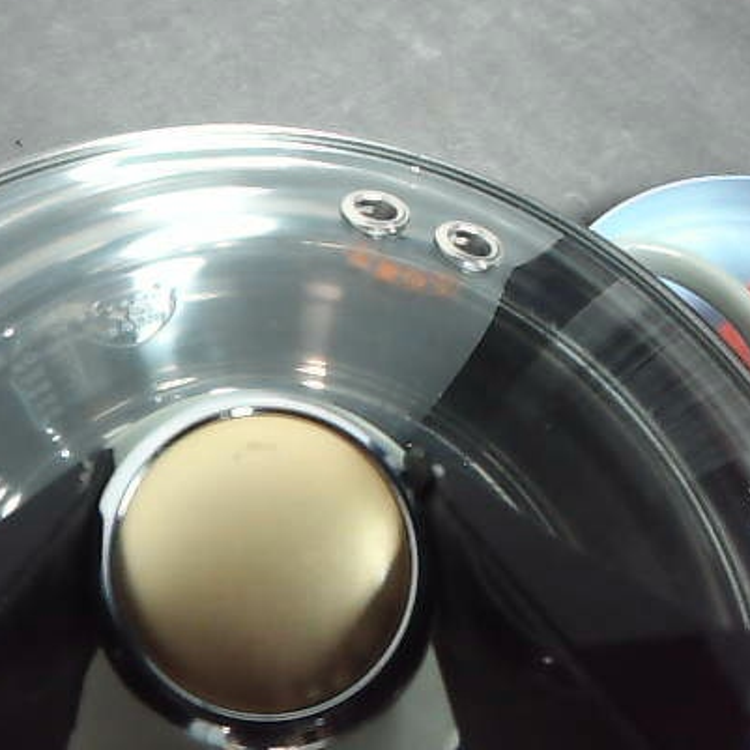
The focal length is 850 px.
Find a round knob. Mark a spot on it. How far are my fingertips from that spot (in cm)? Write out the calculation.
Where the fingertips would meet: pixel (260, 473), depth ≈ 13.3 cm
Round knob: pixel (260, 571), depth ≈ 10.1 cm
Ahead = object depth - fingertip depth = 10.1 - 13.3 = -3.2 cm
Right of the fingertips ≈ 0.0 cm
Down from the fingertips ≈ 0.5 cm
Total distance = √(ahead² + right² + down²) = √((-3.2)² + 0.0² + 0.5²) = 3.2 cm
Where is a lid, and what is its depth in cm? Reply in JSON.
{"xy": [457, 393], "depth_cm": 17.9}
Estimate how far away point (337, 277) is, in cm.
18.1
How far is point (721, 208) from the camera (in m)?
0.39
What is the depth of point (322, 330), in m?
0.18
